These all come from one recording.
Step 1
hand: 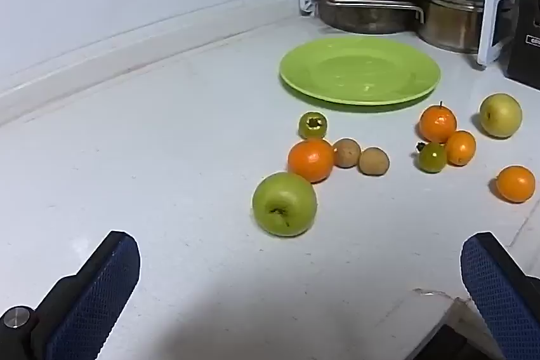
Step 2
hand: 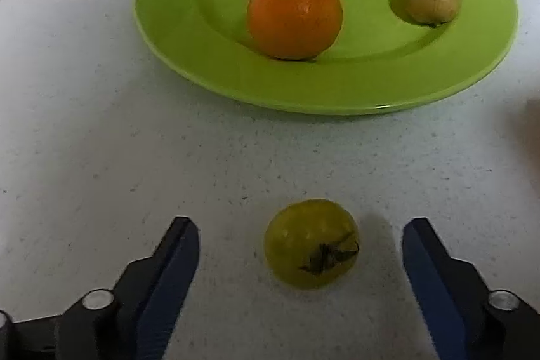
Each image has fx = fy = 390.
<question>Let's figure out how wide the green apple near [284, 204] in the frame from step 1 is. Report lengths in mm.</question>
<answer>I'd estimate 48 millimeters.</answer>
